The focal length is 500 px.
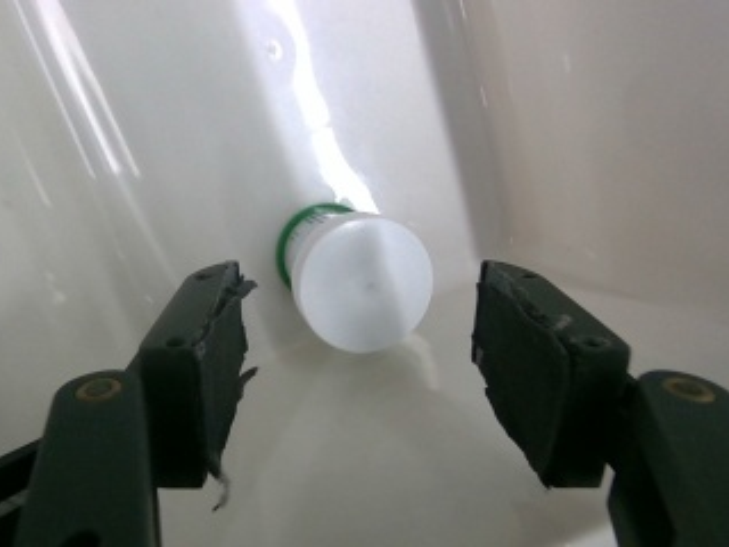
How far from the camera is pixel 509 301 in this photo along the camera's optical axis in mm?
90

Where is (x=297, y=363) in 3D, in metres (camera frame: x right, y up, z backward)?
(-0.027, -0.036, -0.195)

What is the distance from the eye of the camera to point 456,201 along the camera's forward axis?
0.677 ft

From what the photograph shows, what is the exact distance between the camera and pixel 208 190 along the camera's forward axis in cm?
17.8

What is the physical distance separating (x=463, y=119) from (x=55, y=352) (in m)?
0.180

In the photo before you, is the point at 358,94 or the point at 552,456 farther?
the point at 358,94

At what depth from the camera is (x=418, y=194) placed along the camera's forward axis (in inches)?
7.93

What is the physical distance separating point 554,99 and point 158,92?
149 mm

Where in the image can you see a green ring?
(281, 245)

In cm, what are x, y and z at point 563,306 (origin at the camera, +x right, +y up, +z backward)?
(3.2, -0.5, -8.4)

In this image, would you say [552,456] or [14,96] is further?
[14,96]

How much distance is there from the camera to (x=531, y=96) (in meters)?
0.203

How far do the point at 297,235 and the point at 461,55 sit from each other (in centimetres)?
9.6

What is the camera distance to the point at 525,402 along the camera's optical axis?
0.084 metres

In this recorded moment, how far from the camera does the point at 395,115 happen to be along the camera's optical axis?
0.192m

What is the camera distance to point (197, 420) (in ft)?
0.235

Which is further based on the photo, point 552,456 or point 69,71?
point 69,71

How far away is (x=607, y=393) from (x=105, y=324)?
0.167 m
